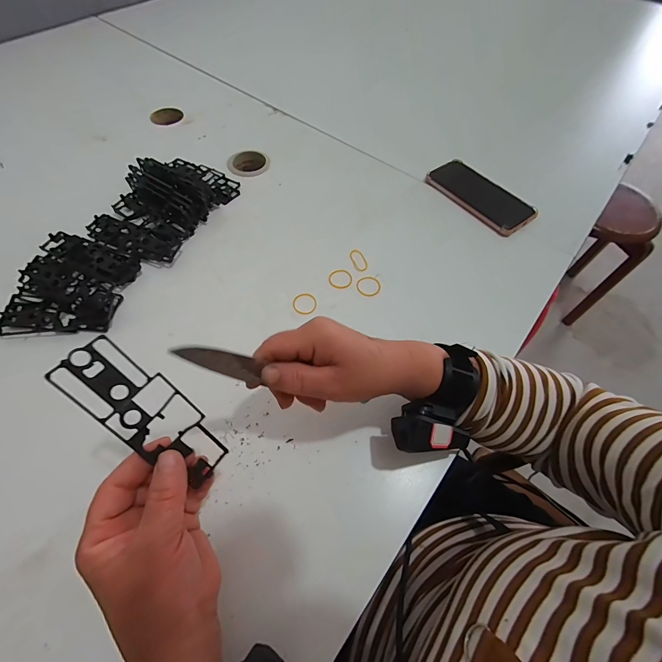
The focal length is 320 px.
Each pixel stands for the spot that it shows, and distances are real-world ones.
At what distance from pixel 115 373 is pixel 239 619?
20.7cm

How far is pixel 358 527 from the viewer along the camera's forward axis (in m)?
0.287

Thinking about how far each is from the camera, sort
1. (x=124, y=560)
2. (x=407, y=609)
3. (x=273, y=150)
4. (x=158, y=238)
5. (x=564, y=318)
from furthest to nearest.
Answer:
1. (x=564, y=318)
2. (x=273, y=150)
3. (x=158, y=238)
4. (x=407, y=609)
5. (x=124, y=560)

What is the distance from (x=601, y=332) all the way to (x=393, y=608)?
1416mm

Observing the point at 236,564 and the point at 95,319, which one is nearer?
the point at 236,564

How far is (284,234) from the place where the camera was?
464 mm

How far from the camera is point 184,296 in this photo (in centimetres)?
40.4

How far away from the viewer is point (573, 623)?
0.624 feet

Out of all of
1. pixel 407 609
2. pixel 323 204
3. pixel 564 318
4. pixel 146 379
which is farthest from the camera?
pixel 564 318

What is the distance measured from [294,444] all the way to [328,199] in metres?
0.358

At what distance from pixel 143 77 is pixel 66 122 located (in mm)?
177

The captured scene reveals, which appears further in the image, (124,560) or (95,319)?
(95,319)

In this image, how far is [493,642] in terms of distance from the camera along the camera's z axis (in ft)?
0.673

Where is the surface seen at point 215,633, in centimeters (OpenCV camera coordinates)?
(-7.3, 19.1, 20.5)

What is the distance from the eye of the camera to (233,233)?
1.513ft

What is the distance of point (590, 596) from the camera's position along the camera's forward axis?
0.635 ft

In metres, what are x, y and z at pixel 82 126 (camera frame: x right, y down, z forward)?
(-0.443, -0.364, 0.578)

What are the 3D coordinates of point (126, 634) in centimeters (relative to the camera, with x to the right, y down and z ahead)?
(-11.2, 16.6, 17.7)

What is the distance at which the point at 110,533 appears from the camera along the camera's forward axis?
0.196 metres

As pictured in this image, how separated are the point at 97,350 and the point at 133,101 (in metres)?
0.638

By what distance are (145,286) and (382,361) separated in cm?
32.7

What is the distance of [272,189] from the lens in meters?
0.510
